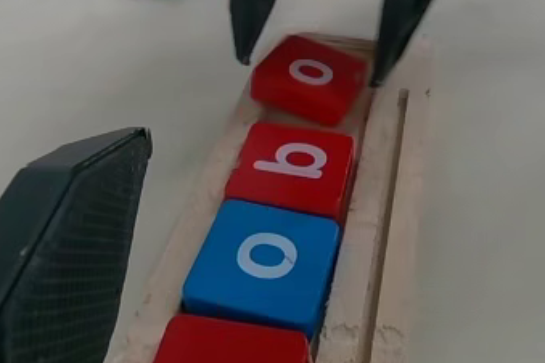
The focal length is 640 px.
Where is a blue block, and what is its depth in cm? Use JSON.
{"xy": [264, 264], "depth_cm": 13.7}
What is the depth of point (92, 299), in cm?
7.7
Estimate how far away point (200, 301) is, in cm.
12.9
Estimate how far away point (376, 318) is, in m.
0.134
